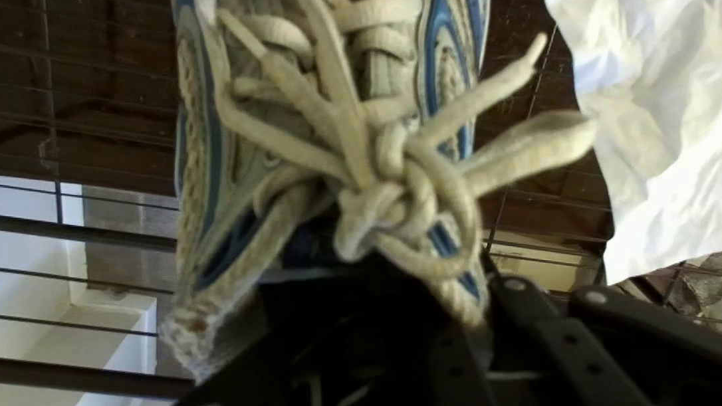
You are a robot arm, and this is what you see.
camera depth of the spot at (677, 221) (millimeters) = 251
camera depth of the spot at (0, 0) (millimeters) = 506
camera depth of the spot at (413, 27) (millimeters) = 111
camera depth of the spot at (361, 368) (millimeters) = 109
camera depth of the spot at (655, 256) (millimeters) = 260
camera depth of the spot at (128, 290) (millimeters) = 1514
